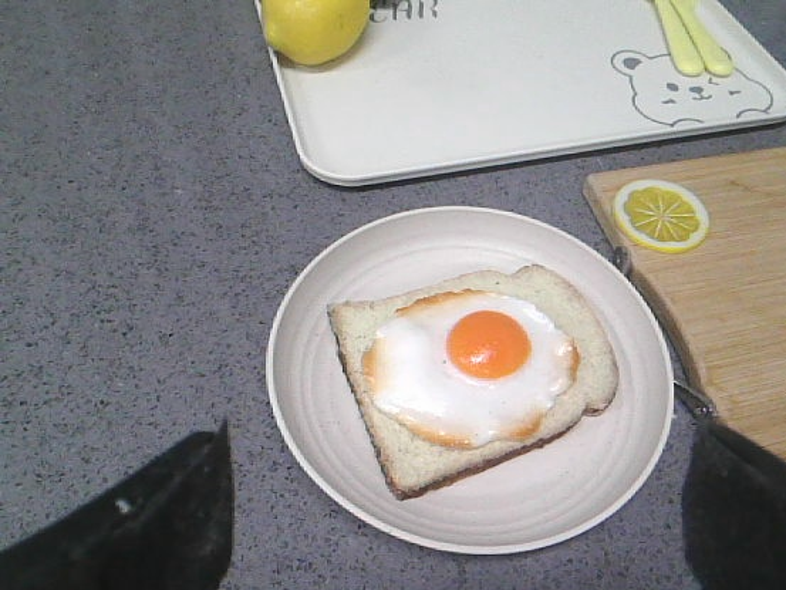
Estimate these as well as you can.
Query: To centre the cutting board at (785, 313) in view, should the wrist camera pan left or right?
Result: right
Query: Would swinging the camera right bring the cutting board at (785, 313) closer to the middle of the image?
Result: yes
